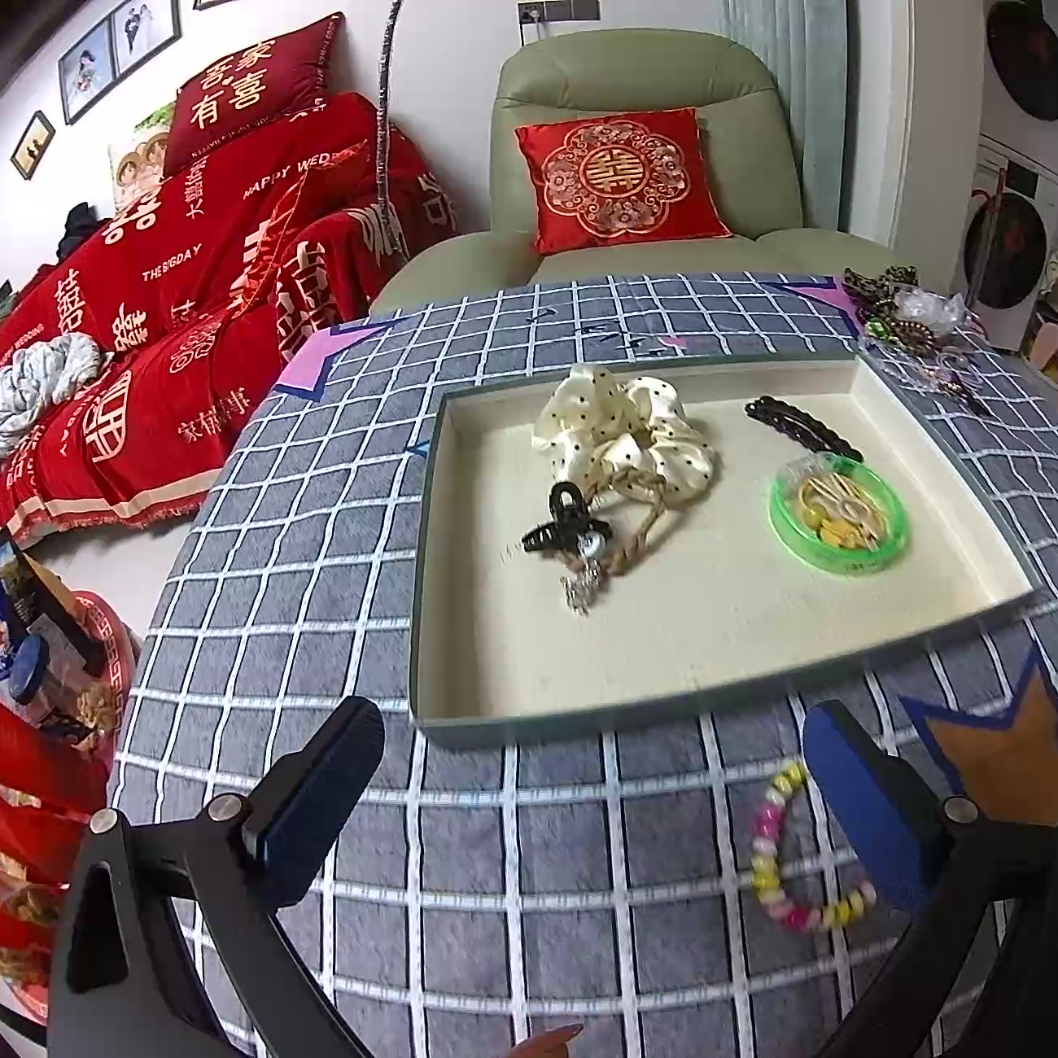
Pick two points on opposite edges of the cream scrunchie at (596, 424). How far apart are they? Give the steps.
Actual size ≈ 9.8 cm
Edge pixels: (538, 419), (714, 452)
Apparent size = √((714 - 538)² + (452 - 419)²) = 179 px
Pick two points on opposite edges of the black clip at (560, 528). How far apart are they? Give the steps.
Actual size ≈ 3.4 cm
Edge pixels: (533, 551), (587, 507)
Apparent size = √((587 - 533)² + (551 - 507)²) = 70 px
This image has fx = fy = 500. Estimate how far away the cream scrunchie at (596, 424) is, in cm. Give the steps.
Depth = focal length · actual size / apparent size = 500 · 9.8 / 179 = 27.4 cm
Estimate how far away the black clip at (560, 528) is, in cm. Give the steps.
Depth = focal length · actual size / apparent size = 500 · 3.4 / 70 = 24.3 cm
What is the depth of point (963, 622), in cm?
17.2
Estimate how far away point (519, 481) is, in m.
0.28
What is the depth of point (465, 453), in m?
0.30
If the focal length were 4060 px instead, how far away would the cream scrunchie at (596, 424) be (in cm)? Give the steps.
Depth = focal length · actual size / apparent size = 4060 · 9.8 / 179 = 222.3 cm
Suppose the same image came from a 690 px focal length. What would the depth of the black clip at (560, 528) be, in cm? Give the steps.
Depth = focal length · actual size / apparent size = 690 · 3.4 / 70 = 33.5 cm
